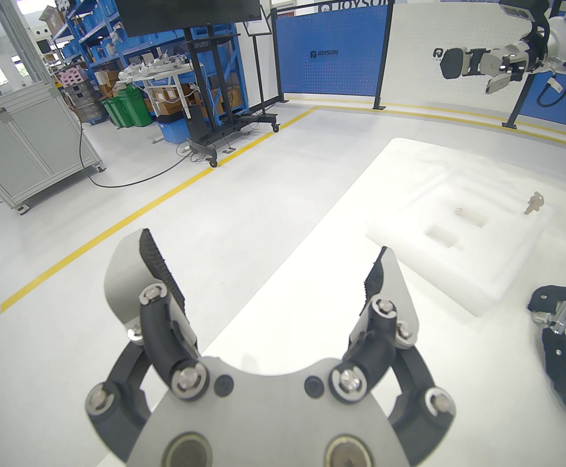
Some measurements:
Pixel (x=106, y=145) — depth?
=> Approximately 2.98 metres.
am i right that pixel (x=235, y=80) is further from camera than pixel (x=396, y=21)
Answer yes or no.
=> Yes.
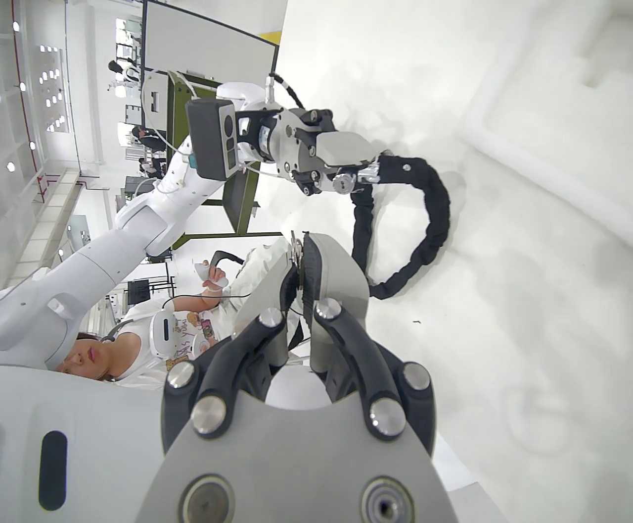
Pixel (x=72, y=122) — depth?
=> Approximately 4.71 metres.
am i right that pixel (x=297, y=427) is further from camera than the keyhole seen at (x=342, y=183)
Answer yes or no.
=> No.
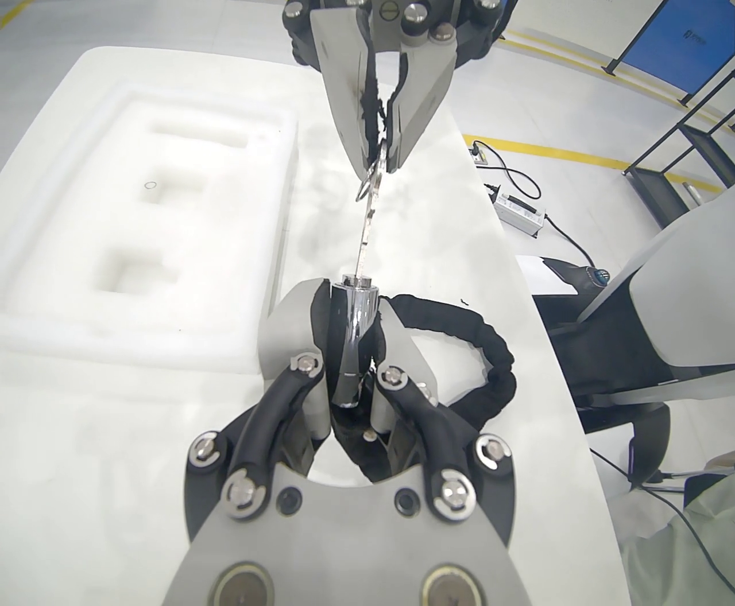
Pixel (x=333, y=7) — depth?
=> Approximately 0.10 metres.
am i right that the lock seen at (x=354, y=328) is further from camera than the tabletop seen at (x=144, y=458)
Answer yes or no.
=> No.
